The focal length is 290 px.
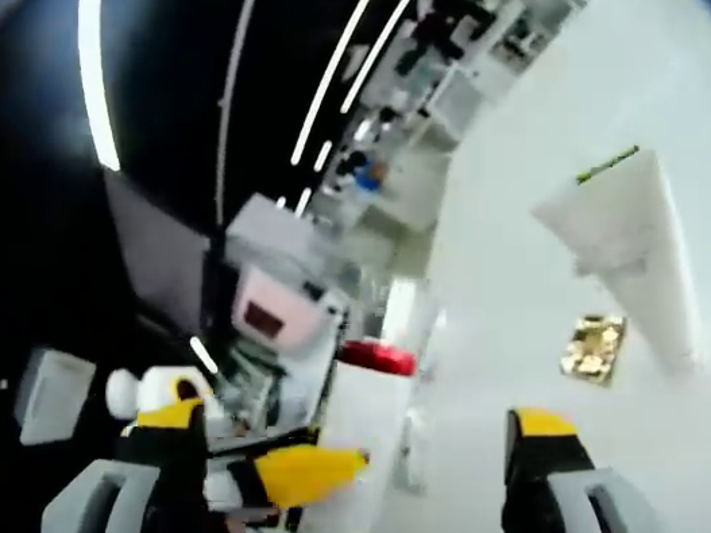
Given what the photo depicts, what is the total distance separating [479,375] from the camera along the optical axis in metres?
0.325

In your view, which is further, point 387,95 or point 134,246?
point 387,95

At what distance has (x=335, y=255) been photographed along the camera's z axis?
4371mm

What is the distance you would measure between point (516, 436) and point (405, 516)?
33.3 centimetres

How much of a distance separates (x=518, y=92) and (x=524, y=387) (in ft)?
2.593

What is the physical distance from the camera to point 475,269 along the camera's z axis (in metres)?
0.474

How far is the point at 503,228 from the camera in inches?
17.48

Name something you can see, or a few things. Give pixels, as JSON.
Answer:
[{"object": "gold sachet", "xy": [595, 346]}]

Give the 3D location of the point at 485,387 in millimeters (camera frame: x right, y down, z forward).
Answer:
(160, 147, 304)

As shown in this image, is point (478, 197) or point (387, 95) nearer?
point (478, 197)

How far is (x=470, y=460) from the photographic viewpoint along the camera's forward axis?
0.249 metres

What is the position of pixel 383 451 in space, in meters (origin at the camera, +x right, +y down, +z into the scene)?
(0.013, 0.080, 0.106)

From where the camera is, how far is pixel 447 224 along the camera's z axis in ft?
2.320

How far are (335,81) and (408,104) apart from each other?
1.272 meters

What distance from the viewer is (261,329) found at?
2.644 ft

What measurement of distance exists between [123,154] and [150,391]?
264.1 cm

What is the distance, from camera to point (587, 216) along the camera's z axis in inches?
3.02

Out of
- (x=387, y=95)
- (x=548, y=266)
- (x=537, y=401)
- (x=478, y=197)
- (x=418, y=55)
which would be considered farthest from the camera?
(x=387, y=95)
